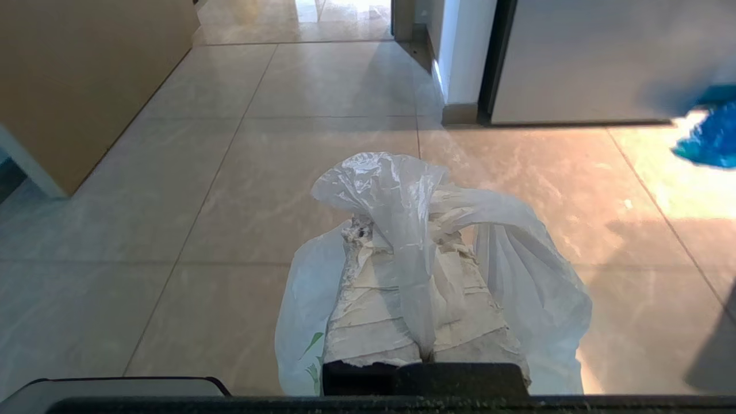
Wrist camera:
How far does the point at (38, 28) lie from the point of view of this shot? 100.0cm
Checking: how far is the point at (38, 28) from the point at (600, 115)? 167.7cm
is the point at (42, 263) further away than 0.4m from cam yes
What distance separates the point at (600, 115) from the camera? 121.6cm
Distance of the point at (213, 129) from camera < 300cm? yes
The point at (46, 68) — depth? 101.9cm
